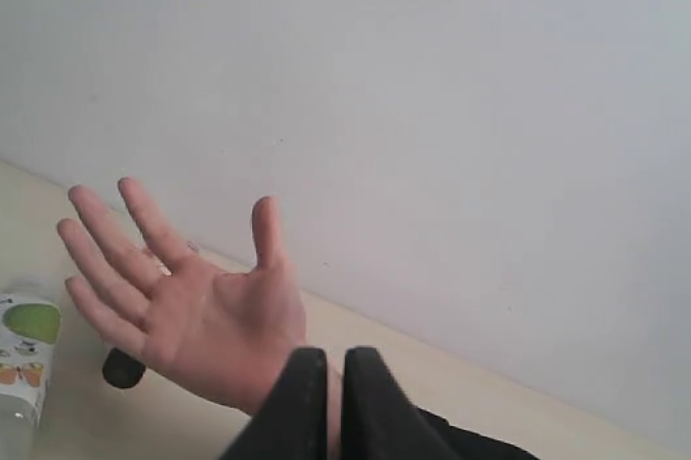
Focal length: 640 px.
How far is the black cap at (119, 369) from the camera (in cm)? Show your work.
Physical span ≈ 2.9 cm
Edges: (105, 361), (139, 381)
Span in pixels = √((139 − 105)² + (381 − 361)²) = 39 px
Depth = focal length × physical span / span in pixels = 640 × 2.9 / 39 = 47.6 cm
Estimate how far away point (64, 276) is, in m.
0.643
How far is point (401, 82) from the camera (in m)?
0.662
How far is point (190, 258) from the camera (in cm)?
38.2
